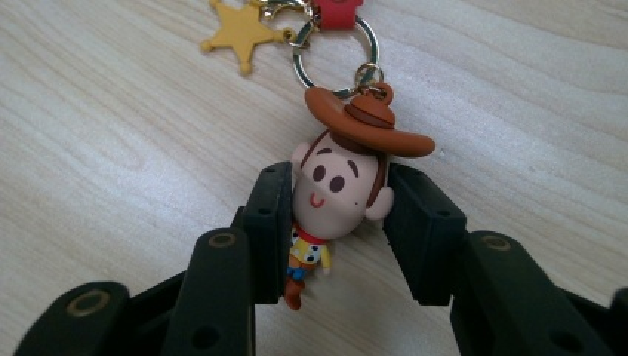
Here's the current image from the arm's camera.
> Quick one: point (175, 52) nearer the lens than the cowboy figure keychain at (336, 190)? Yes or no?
no
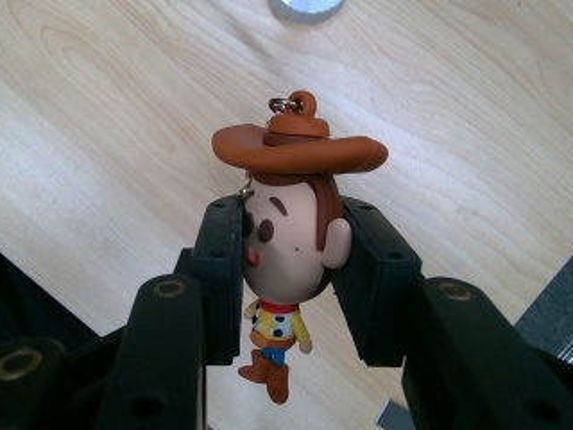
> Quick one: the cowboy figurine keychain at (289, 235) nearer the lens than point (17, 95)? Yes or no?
yes
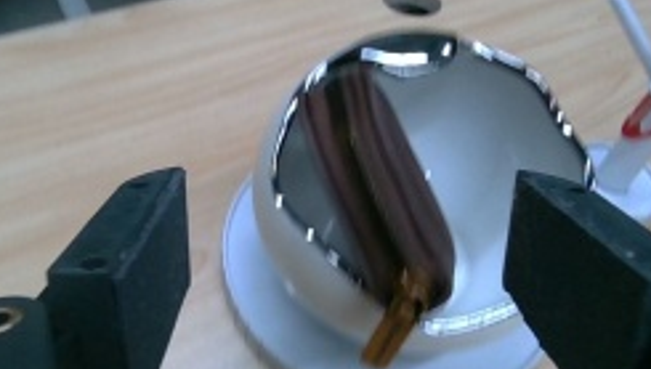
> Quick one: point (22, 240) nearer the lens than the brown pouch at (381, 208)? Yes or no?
no
